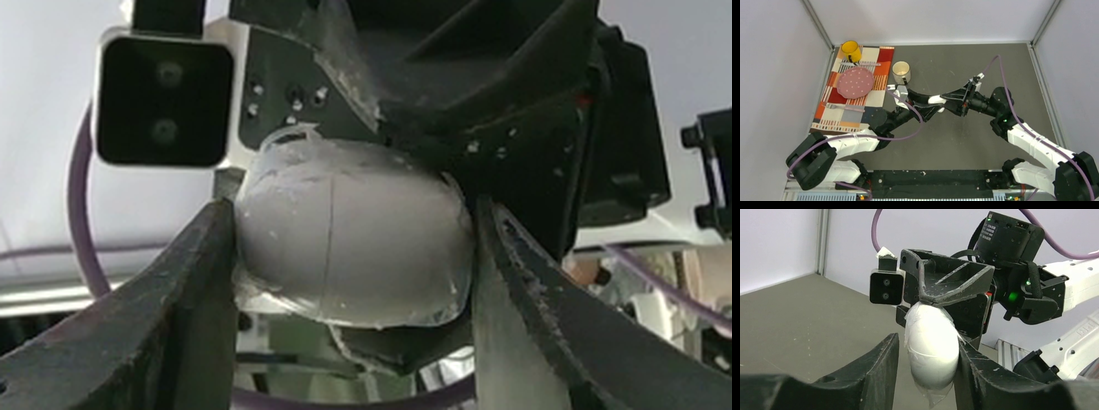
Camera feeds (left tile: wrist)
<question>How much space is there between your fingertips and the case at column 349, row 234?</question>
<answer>Approx. 14 millimetres.</answer>
